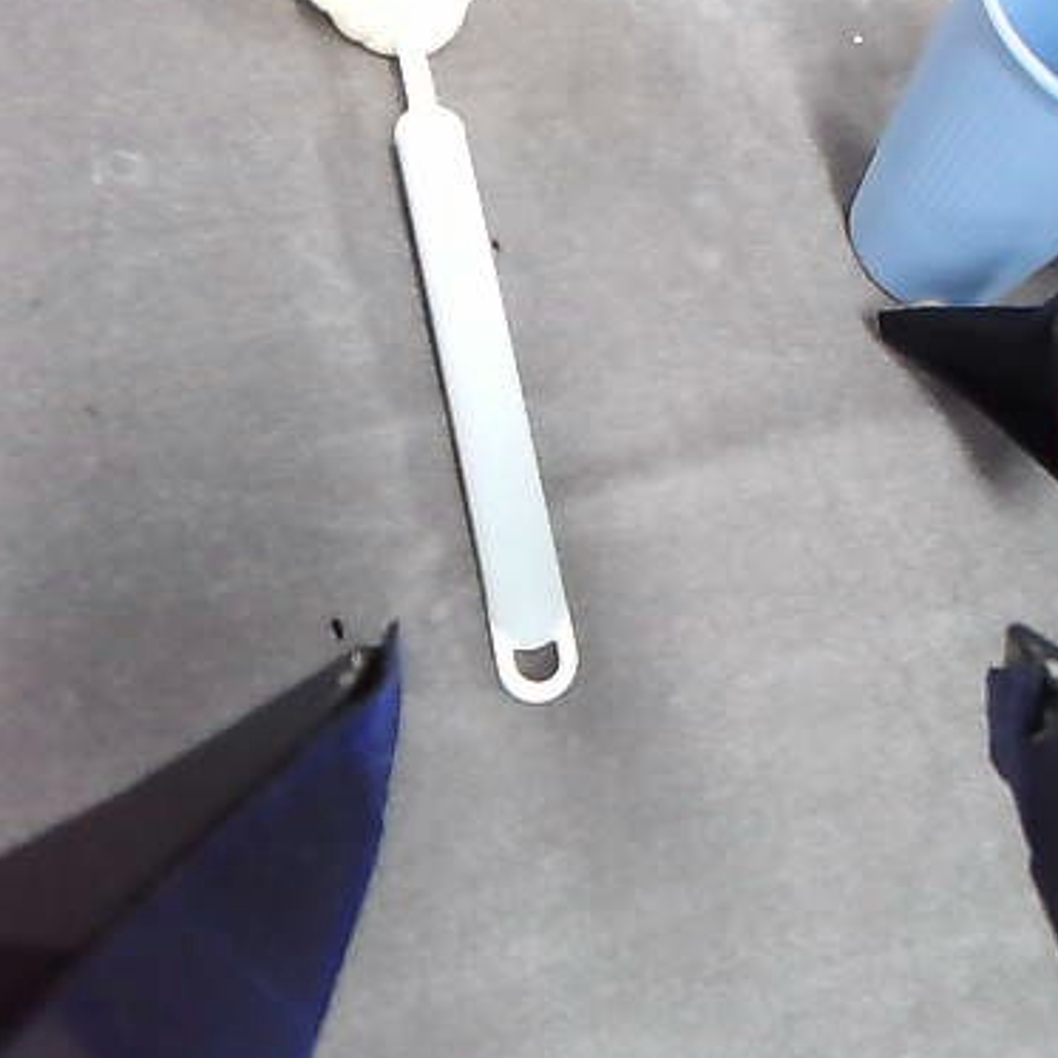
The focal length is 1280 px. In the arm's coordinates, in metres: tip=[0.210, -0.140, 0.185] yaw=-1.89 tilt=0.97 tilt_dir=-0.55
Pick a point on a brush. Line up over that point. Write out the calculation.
Brush: pixel (469, 384)
Spot straight below the gripper: (447, 975)
Gap right in the picture ≈ -0.012 m
Gap up in the picture ≈ 0.133 m
Picture right, in the arm's axes = (cos(yaw), sin(yaw)) = (cos(-1.89), sin(-1.89)) = (-0.314, -0.949)
Picture up, in the arm's axes = (-sin(yaw), cos(yaw)) = (0.949, -0.314)
Move = gap right * picture right + gap up * picture up = -0.012 * (-0.314, -0.949) + 0.133 * (0.949, -0.314) = (0.130, -0.030) m
Target = tip + move = (0.210, -0.140) + (0.130, -0.030) = (0.340, -0.170) m
Length of the move = sqrt(0.130^2 + (-0.030)^2) = 0.133 m
Already lined up (within 0.02 m)? 0.133 >= 0.02, so no
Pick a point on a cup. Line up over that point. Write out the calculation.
Cup: pixel (1048, 97)
Spot straight below the gripper: (447, 975)
Gap right in the picture ≈ 0.109 m
Gap up in the picture ≈ 0.183 m
Picture right, in the arm's axes = (cos(yaw), sin(yaw)) = (cos(-1.89), sin(-1.89)) = (-0.314, -0.949)
Picture up, in the arm's axes = (-sin(yaw), cos(yaw)) = (0.949, -0.314)
Move = gap right * picture right + gap up * picture up = 0.109 * (-0.314, -0.949) + 0.183 * (0.949, -0.314) = (0.139, -0.161) m
Target = tip + move = (0.210, -0.140) + (0.139, -0.161) = (0.349, -0.301) m
Length of the move = sqrt(0.139^2 + (-0.161)^2) = 0.213 m
Already lined up (within 0.02 m)? 0.213 >= 0.02, so no
